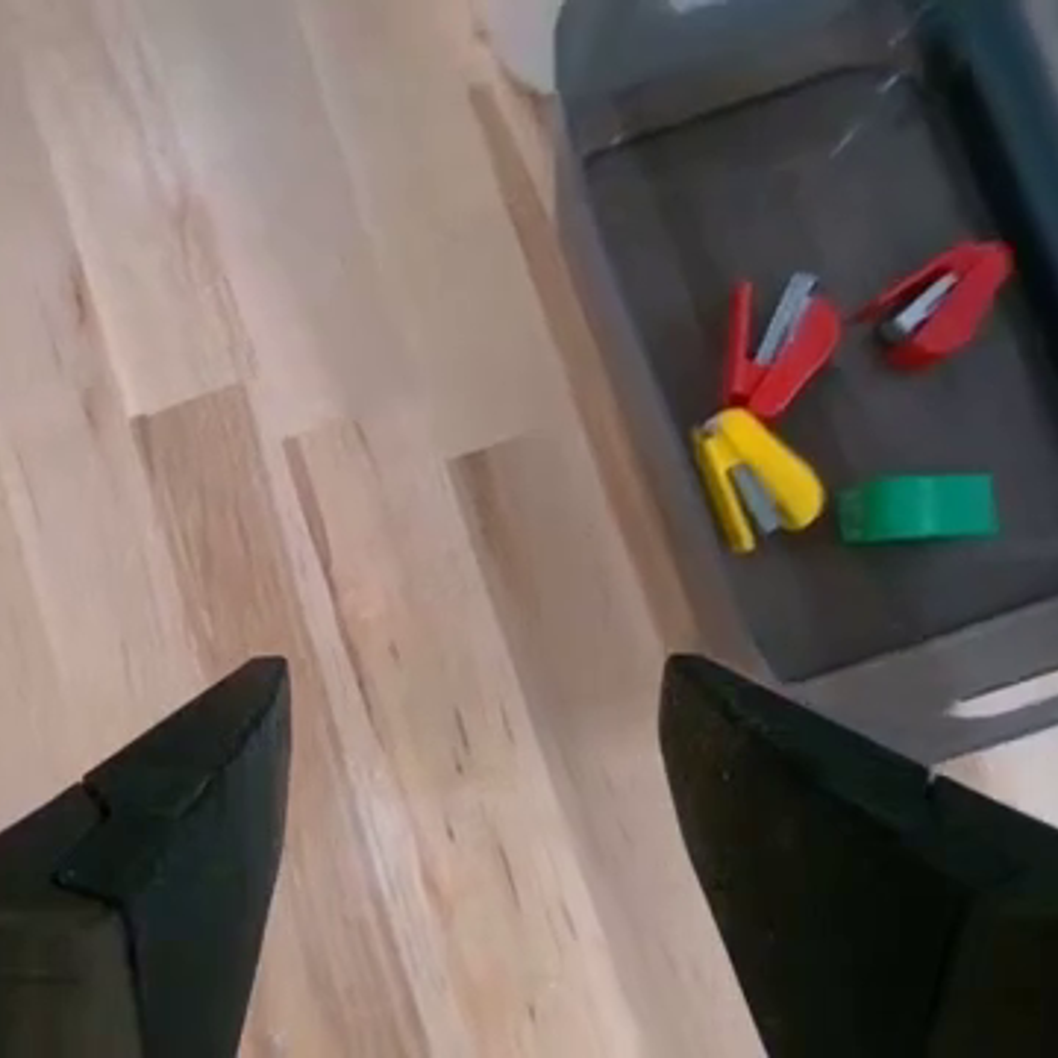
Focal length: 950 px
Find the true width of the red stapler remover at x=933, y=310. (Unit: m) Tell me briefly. The true width of the red stapler remover at x=933, y=310 is 0.024 m.
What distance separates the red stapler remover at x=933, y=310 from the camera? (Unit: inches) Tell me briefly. The depth of the red stapler remover at x=933, y=310 is 10.6 in.
